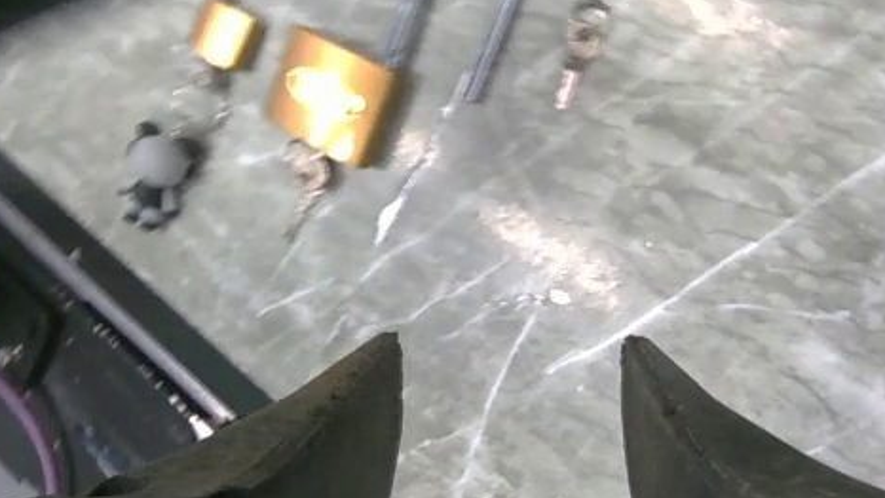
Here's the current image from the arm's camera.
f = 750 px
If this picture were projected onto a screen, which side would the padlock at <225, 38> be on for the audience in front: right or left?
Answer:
Left.
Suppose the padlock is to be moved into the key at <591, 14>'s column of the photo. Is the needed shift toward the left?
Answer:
No.
